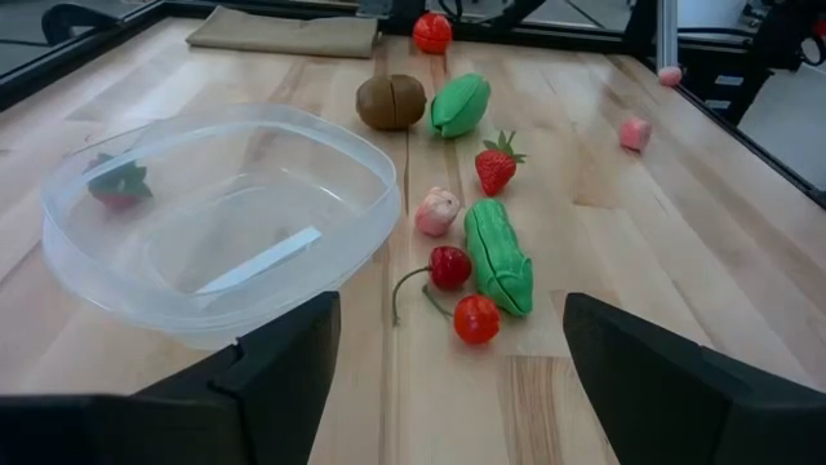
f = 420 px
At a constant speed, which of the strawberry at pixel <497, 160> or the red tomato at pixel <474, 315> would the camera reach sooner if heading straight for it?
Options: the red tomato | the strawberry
the red tomato
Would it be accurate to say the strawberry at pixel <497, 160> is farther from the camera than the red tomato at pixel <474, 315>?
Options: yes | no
yes
